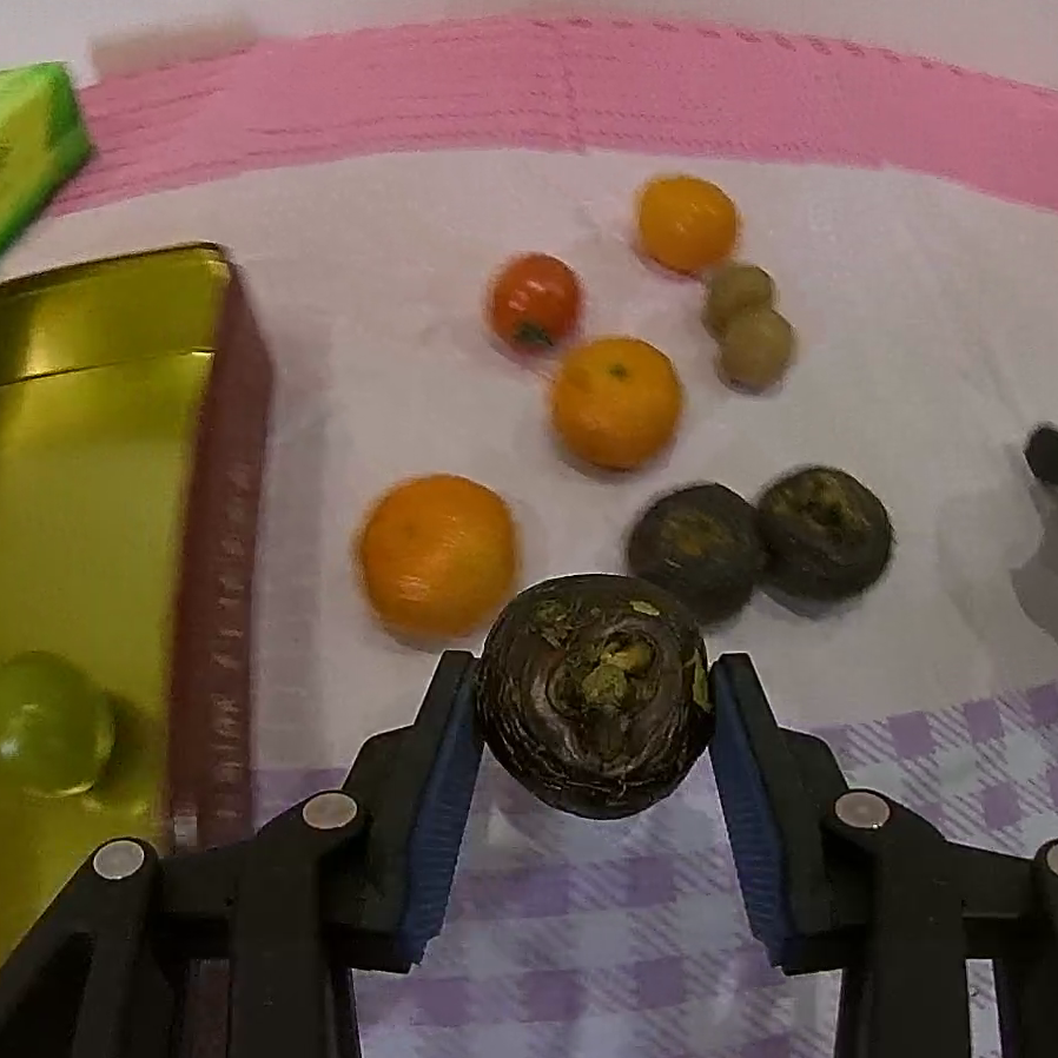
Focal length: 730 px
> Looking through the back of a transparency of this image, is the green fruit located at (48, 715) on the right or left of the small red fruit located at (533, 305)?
right
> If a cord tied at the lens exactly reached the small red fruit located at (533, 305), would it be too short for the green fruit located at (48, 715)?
no
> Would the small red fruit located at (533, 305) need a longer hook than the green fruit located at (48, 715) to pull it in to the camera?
yes
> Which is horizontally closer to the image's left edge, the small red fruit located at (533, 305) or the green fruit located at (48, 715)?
the green fruit
